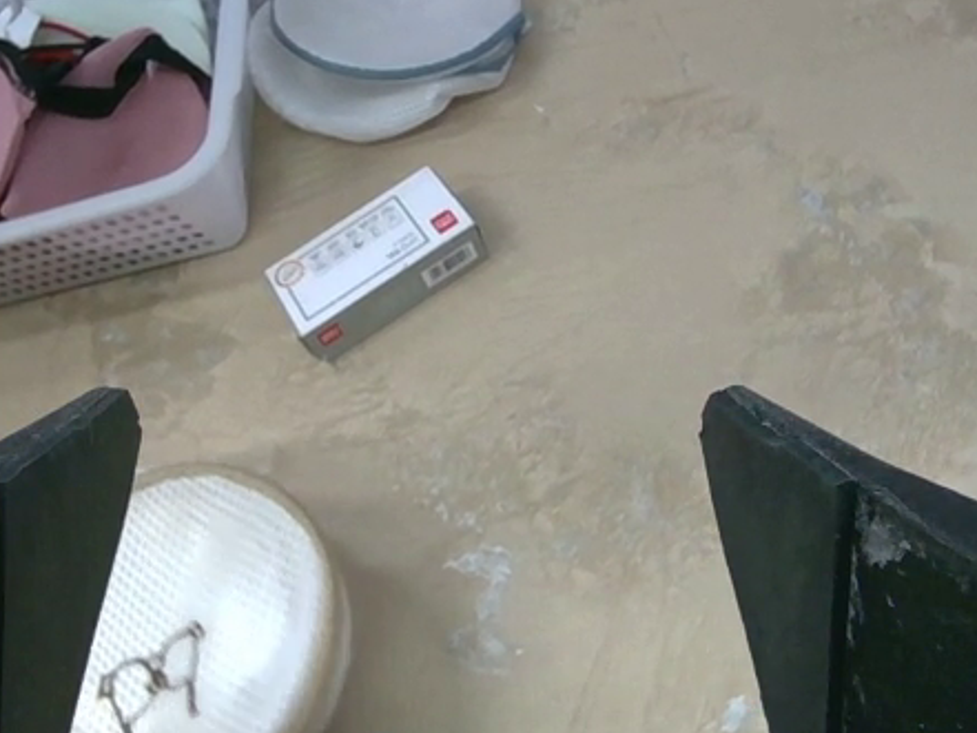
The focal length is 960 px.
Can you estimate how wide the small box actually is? My estimate is 61 mm.
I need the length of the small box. That's around 109 mm.
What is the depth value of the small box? Roughly 516 mm.
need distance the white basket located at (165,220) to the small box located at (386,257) About 131 mm, straight-line.
